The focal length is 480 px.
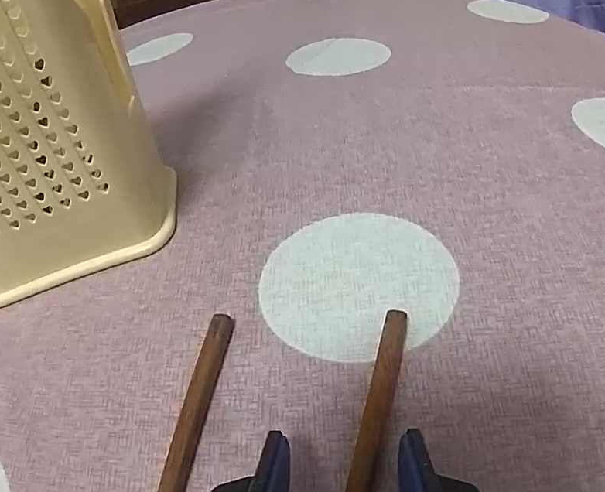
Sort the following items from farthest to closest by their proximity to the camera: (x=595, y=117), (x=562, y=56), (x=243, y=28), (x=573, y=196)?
1. (x=243, y=28)
2. (x=562, y=56)
3. (x=595, y=117)
4. (x=573, y=196)

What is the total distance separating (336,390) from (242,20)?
0.38 m

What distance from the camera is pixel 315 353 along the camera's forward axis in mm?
149

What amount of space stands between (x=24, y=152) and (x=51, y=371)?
0.08 meters

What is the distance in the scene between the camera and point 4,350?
0.18 m

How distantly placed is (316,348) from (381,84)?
18.1 cm

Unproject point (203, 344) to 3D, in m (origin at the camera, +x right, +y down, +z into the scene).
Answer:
(-0.033, 0.031, 0.151)

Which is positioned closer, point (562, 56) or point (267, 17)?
point (562, 56)

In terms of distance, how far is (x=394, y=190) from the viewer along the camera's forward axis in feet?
0.65

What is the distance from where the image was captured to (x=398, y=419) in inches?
5.03

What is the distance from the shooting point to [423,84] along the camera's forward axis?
10.35 inches

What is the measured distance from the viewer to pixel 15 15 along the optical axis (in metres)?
0.12

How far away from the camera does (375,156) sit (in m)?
0.22

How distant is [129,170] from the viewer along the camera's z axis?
0.18m

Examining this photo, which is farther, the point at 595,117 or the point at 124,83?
the point at 595,117

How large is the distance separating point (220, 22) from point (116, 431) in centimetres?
39.4

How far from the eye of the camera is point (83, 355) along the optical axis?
16.7cm

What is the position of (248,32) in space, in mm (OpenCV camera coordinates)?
(-48, -184, 378)

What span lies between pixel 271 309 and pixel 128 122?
0.09m

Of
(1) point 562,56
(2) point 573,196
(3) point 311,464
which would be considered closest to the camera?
(3) point 311,464

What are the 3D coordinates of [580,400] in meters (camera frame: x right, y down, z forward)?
(0.083, 0.044, 0.119)

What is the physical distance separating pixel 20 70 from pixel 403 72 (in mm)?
217

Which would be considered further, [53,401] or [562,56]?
[562,56]
